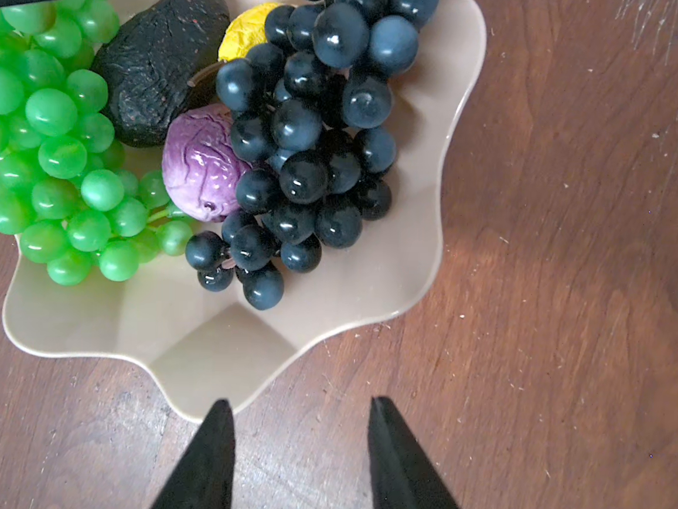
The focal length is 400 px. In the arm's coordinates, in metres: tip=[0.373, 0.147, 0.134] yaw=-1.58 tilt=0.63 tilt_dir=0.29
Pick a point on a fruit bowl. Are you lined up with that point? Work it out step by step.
Fruit bowl: pixel (370, 291)
Going straight down, the gripper lands at: (345, 326)
Gap right in the picture ≈ 0.016 m
Gap up in the picture ≈ 0.022 m
Picture right, in the arm's axes = (cos(yaw), sin(yaw)) = (cos(-1.58), sin(-1.58)) = (-0.009, -1.000)
Picture up, in the arm's axes = (-sin(yaw), cos(yaw)) = (1.000, -0.009)
Move = gap right · picture right + gap up · picture up = 0.016 · (-0.009, -1.000) + 0.022 · (1.000, -0.009) = (0.022, -0.016) m
Target = tip + move = (0.373, 0.147) + (0.022, -0.016) = (0.395, 0.131) m
Distance to move = √(0.022² + (-0.016)²) = 0.027 m
Lined up (within 0.02 m)? 0.027 ≥ 0.02, so no
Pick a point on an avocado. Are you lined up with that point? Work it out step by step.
Avocado: pixel (158, 65)
Going straight down, the gripper lands at: (345, 326)
Gap right in the picture ≈ -0.083 m
Gap up in the picture ≈ 0.122 m
Picture right, in the arm's axes = (cos(yaw), sin(yaw)) = (cos(-1.58), sin(-1.58)) = (-0.009, -1.000)
Picture up, in the arm's axes = (-sin(yaw), cos(yaw)) = (1.000, -0.009)
Move = gap right · picture right + gap up · picture up = -0.083 · (-0.009, -1.000) + 0.122 · (1.000, -0.009) = (0.123, 0.082) m
Target = tip + move = (0.373, 0.147) + (0.123, 0.082) = (0.496, 0.229) m
Distance to move = √(0.123² + 0.082²) = 0.148 m
Lined up (within 0.02 m)? 0.148 ≥ 0.02, so no
